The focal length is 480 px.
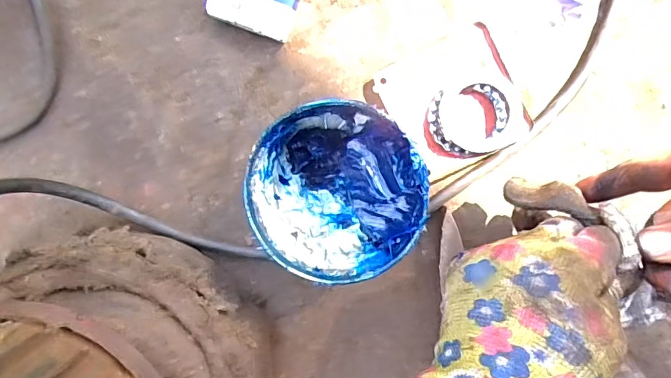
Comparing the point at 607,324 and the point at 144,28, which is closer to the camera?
the point at 607,324

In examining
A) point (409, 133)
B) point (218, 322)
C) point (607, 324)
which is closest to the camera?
point (607, 324)

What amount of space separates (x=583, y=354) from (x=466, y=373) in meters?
0.058

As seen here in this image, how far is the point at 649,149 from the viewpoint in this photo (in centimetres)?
39.4

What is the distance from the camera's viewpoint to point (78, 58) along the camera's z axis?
0.410 metres

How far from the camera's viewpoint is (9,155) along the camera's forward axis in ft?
1.383

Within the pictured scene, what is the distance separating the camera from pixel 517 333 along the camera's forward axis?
245 mm

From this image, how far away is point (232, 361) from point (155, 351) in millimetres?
61

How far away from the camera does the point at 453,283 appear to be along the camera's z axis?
0.294 metres

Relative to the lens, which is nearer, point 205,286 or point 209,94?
point 205,286

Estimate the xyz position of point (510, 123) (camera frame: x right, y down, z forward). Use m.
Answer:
(0.141, -0.053, 0.387)

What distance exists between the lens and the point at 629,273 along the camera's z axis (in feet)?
0.930

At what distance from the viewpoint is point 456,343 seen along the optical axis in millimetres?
271

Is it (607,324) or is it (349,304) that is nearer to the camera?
(607,324)

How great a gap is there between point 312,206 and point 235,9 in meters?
0.170

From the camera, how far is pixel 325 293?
42.8 centimetres

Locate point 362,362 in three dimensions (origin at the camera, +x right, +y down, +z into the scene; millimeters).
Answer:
(25, 157, 432)

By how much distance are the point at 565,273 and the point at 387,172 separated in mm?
129

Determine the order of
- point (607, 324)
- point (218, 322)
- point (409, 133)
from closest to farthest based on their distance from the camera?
1. point (607, 324)
2. point (218, 322)
3. point (409, 133)

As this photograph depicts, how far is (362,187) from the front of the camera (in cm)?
33.5

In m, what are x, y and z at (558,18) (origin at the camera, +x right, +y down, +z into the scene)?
(0.173, -0.132, 0.371)

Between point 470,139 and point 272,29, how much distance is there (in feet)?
0.603

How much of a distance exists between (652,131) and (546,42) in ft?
0.382
